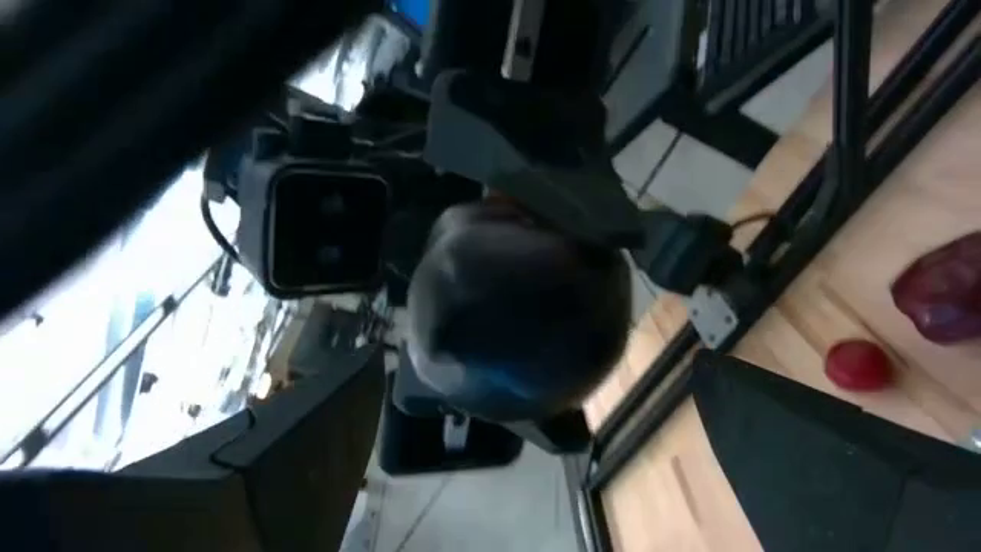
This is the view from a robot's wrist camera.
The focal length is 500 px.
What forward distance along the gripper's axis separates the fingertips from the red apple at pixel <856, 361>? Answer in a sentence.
Looking down the gripper's axis, the fingertips are behind the red apple at pixel <856, 361> by 0.260 meters.

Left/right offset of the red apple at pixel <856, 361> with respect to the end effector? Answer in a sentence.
The lateral shift required before the jaws line up with the red apple at pixel <856, 361> is 0.285 meters right.

